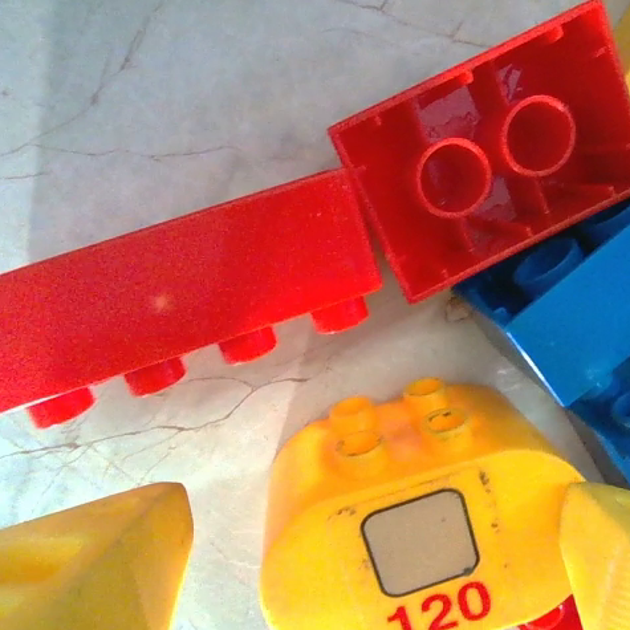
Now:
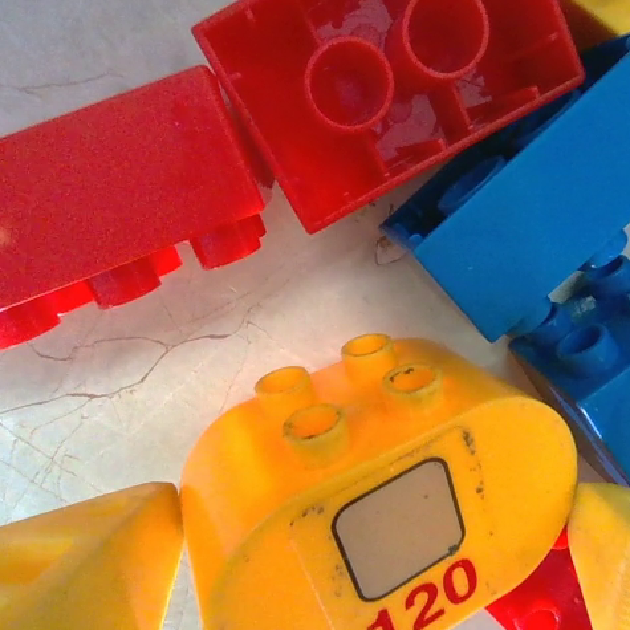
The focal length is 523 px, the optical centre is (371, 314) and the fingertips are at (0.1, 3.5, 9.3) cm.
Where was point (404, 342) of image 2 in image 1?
[457, 389]
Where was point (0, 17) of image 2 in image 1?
[140, 97]
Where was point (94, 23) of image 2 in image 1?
[219, 104]
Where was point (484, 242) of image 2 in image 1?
[566, 320]
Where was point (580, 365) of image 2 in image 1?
out of view
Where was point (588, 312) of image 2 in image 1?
out of view
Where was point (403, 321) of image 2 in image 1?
[464, 372]
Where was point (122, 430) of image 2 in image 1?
[205, 460]
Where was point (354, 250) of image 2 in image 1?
[427, 307]
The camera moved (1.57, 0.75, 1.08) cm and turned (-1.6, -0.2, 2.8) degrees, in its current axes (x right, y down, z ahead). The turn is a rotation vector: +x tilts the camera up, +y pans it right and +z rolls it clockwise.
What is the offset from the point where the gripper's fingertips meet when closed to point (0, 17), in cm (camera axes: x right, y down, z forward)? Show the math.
In image 1: (140, 97)
Lens distortion: small
Without the rotation = (140, 97) rotated by (1.6, 0.2, -2.8) degrees = (129, 92)
Disparity in x = 129 − 0 = 129 px
Pixels from centre = 129 − 371 = -242 px
Depth = (focal length × move right − pixels from centre × move ahead) ÷ disparity = (523 × 1.57 − (-242) × 1.08) ÷ 129 = (821.11 − (-261.36)) ÷ 129 = 1082.47 ÷ 129 = 8.4 cm
Right of the camera = (x − centre x) × depth ÷ focal length = (0 − 371) × 8.4 ÷ 523 = -6.0 cm
Down from the camera = (y − centre y) × depth ÷ focal length = (17 − 314) × 8.4 ÷ 523 = -4.8 cm
Offset = (right, down, depth) − fingertips = (-6.0, -4.8, 8.4) − (0.1, 3.5, 9.3) = (-6.1, -8.3, -0.9) cm
Between the fingers? no
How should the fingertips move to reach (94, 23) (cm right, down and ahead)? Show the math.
In image 1: (219, 104)
Lens distortion: small
Without the rotation = (219, 104) rotated by (1.6, 0.2, -2.8) degrees = (209, 95)
Disparity in x = 209 − 94 = 115 px
Pixels from centre = 209 − 371 = -162 px
Depth = (focal length × move right − pixels from centre × move ahead) ÷ disparity = (523 × 1.57 − (-162) × 1.08) ÷ 115 = (821.11 − (-174.96)) ÷ 115 = 996.07 ÷ 115 = 8.7 cm
Right of the camera = (x − centre x) × depth ÷ focal length = (94 − 371) × 8.7 ÷ 523 = -4.6 cm
Down from the camera = (y − centre y) × depth ÷ focal length = (23 − 314) × 8.7 ÷ 523 = -4.8 cm
Offset = (right, down, depth) − fingertips = (-4.6, -4.8, 8.7) − (0.1, 3.5, 9.3) = (-4.7, -8.3, -0.6) cm
Between the fingers? no
